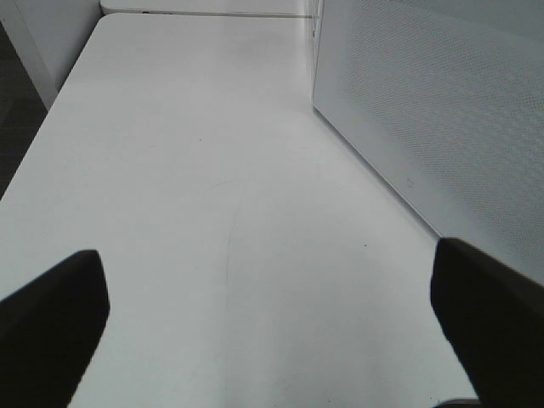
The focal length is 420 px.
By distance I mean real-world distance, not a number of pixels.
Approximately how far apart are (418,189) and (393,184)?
3.8 centimetres

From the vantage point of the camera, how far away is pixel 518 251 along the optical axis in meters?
0.334

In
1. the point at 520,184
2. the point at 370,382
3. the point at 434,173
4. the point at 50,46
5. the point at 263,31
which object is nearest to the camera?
the point at 520,184

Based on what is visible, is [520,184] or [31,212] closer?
[520,184]

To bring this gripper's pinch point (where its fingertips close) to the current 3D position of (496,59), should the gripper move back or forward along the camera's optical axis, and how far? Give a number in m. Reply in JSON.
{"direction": "forward", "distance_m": 0.168}

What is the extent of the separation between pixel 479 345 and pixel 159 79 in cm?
56.0

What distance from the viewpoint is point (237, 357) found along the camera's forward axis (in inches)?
13.63

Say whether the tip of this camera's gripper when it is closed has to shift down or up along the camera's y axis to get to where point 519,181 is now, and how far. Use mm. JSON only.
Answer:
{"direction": "up", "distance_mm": 35}

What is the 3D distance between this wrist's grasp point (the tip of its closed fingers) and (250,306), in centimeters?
26.5

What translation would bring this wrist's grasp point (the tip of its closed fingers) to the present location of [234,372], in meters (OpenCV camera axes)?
(-0.029, 0.119, 0.218)

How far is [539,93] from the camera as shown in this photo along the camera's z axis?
27.2cm

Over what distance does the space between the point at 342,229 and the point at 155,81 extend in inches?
13.36

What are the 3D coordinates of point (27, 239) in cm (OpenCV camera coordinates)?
(-23.9, 5.3, 41.8)

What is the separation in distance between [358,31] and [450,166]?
6.11 inches

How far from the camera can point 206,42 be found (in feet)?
2.124

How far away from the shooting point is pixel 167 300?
0.378 meters

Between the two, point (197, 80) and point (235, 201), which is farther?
point (197, 80)

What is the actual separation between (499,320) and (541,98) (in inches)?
9.17

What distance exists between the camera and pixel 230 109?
0.548 meters

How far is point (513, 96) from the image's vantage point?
288 mm

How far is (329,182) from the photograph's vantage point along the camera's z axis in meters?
0.470

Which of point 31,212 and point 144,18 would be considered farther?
point 144,18

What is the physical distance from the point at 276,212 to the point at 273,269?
0.224 feet

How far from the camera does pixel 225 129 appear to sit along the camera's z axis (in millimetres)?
523

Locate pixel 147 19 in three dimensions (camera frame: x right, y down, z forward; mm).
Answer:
(-200, -270, 690)

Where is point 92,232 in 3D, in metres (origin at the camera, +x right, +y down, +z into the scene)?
(-0.179, 0.047, 0.423)

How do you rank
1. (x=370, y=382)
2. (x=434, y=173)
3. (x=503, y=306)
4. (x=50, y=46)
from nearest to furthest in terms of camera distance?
(x=503, y=306) → (x=370, y=382) → (x=434, y=173) → (x=50, y=46)
